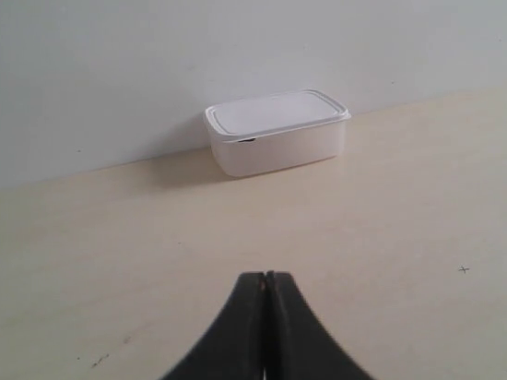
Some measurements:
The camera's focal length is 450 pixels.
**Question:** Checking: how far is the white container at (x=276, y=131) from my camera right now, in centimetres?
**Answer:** 56.1

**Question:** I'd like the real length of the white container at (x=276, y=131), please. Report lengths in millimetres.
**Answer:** 190

